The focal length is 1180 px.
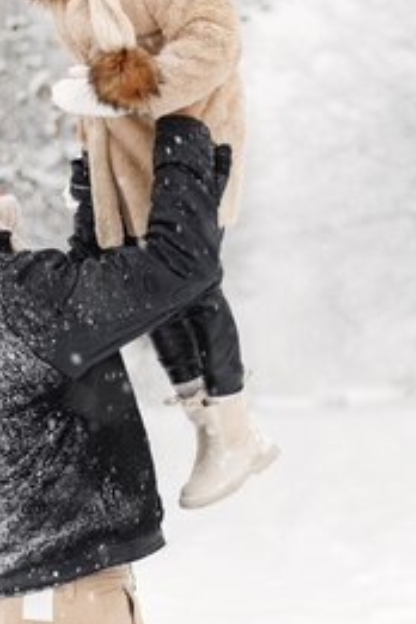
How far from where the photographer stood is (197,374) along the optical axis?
9.45 ft

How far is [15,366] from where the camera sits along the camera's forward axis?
2327 millimetres

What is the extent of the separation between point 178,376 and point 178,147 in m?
0.73

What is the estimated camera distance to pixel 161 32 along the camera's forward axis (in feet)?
8.39

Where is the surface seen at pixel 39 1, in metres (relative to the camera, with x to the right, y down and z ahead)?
(-0.39, -0.71, 2.76)

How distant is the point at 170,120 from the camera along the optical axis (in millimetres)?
2361

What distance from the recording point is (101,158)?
8.61ft

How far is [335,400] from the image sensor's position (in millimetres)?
36259

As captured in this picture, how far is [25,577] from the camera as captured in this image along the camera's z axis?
7.78 feet

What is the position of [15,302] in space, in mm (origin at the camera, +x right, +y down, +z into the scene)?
(-371, -18, 2279)

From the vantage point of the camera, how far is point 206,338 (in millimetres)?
2849

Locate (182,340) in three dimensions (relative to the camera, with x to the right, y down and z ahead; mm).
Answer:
(-61, 70, 2862)

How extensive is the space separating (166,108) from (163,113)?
0.04 feet

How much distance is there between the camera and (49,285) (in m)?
2.25

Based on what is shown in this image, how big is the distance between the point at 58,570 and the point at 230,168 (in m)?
0.93
